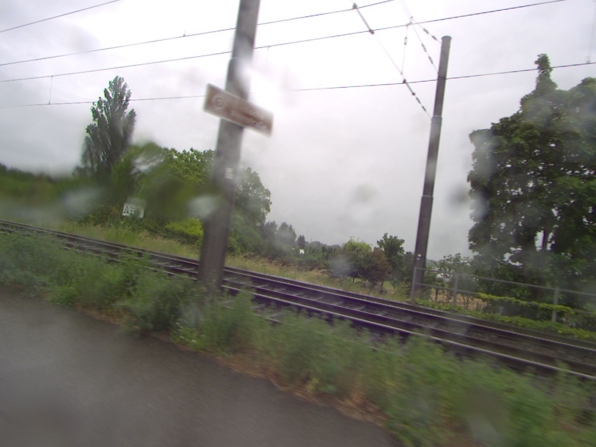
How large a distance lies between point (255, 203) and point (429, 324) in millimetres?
61168

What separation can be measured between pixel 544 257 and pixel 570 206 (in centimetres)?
223

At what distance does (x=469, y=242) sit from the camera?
514 inches

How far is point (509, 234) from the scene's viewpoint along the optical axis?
1408 cm

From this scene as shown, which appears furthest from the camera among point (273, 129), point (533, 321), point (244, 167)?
point (244, 167)

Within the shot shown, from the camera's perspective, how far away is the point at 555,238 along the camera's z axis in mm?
11515

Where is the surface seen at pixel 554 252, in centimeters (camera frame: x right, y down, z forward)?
(802, 88, 1156)

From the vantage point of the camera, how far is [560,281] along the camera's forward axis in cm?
1084

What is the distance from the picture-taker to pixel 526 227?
38.0ft

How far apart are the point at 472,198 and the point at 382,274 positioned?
2020cm

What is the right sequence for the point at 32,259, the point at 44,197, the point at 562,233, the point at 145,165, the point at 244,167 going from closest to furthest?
1. the point at 32,259
2. the point at 562,233
3. the point at 145,165
4. the point at 44,197
5. the point at 244,167

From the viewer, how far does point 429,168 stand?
12.8 meters

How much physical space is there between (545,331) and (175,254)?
14.2m

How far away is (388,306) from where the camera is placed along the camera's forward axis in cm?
1009

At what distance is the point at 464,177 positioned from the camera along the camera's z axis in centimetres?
1262

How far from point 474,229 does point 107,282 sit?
11478 mm

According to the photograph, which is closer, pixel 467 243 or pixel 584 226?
pixel 584 226

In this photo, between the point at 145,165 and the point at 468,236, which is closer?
the point at 468,236

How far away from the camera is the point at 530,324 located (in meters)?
9.55

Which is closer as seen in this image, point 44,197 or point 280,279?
point 280,279

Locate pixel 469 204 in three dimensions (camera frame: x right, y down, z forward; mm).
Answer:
(5749, -597, 12614)

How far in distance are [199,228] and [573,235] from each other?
87.2ft

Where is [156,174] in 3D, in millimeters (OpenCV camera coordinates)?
(-13931, -4591, 39217)
